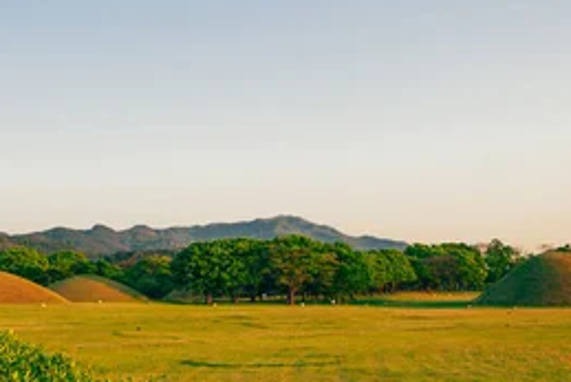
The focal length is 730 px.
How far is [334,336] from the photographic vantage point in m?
35.3

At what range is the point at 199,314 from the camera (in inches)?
2199

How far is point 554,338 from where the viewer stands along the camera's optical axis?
110 ft

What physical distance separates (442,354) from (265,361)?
22.1 ft

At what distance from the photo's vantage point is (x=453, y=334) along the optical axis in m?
37.0

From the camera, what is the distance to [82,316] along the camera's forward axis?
50364 millimetres

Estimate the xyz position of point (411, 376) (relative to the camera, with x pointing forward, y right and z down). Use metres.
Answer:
(21.63, 3.54, 5.28)

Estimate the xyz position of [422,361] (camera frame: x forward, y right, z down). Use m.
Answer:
(25.43, 4.53, 5.68)

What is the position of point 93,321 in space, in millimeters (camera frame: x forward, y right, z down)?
(45959, -12202, 8177)

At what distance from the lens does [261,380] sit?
67.7ft

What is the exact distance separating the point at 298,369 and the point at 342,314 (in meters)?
34.8

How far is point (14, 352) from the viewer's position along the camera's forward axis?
24.4 feet

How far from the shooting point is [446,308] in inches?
2930

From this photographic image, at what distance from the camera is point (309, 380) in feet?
67.9
